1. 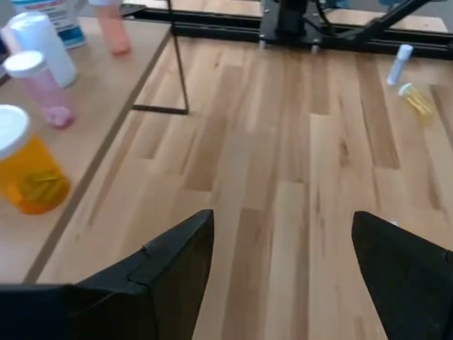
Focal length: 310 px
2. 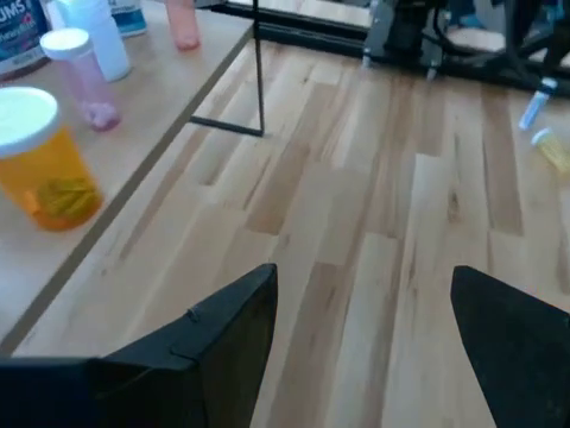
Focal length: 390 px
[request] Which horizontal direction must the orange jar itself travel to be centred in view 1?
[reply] right
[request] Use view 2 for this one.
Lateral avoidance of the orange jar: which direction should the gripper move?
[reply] right
